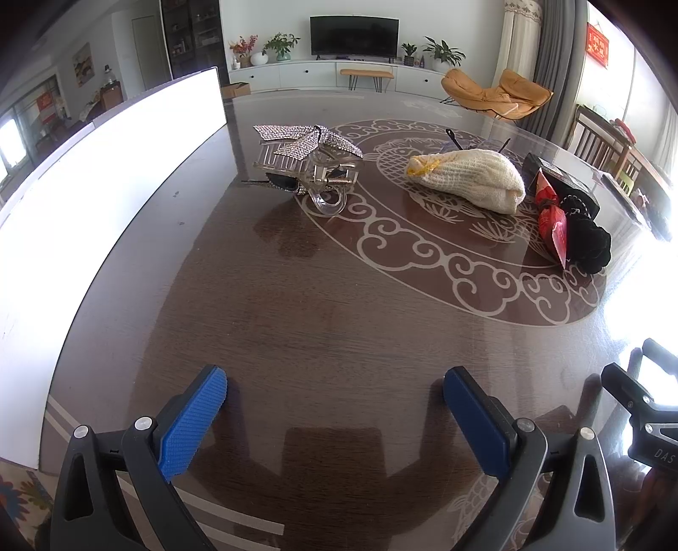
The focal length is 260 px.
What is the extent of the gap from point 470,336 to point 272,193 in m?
0.172

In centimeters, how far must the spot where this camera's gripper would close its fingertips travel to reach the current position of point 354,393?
2.5

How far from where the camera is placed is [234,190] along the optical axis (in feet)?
0.652

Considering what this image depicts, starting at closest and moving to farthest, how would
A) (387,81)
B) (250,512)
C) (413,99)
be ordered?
1. (250,512)
2. (413,99)
3. (387,81)

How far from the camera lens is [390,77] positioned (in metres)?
1.724

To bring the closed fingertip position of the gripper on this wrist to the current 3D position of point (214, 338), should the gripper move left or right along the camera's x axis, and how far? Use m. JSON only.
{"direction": "left", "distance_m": 0.061}

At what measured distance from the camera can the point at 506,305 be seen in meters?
0.134

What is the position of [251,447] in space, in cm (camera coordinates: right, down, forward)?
(-3.5, 6.6, 9.4)

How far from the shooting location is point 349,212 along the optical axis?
0.178 metres

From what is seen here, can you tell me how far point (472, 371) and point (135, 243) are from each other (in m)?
0.251

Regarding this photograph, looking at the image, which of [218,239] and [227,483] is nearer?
[227,483]

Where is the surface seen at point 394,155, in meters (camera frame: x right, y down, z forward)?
(0.062, -0.139, 0.232)

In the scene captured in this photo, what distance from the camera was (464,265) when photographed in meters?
0.150

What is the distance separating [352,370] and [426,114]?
16.84 inches

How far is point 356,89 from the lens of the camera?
6.580 ft

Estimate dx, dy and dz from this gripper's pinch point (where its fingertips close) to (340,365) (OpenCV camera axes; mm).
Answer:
(4, -2, -14)

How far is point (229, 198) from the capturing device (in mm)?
192

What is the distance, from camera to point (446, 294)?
0.454 feet

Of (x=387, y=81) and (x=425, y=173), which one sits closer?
(x=425, y=173)

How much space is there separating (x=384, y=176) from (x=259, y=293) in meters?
0.149

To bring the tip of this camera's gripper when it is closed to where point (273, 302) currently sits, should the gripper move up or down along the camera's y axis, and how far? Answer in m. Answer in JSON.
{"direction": "up", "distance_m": 0.030}

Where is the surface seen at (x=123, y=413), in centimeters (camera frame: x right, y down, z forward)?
(-11.3, 6.4, 9.5)

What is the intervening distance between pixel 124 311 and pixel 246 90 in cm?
296.1

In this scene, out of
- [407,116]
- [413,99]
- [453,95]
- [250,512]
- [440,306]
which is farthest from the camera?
[453,95]

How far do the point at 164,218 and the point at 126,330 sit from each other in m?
0.106

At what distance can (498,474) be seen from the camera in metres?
0.050

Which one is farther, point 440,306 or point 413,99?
point 413,99
